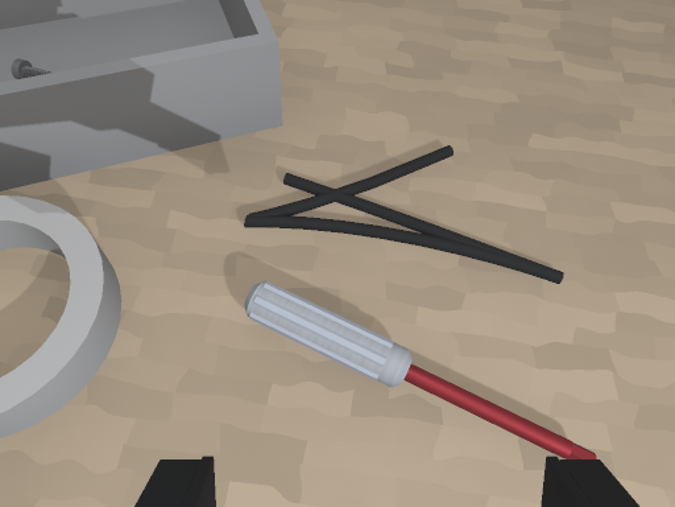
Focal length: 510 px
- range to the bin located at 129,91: 9 in
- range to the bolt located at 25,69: 11 in
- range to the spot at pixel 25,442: 8 in
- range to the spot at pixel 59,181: 10 in
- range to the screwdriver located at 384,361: 8 in
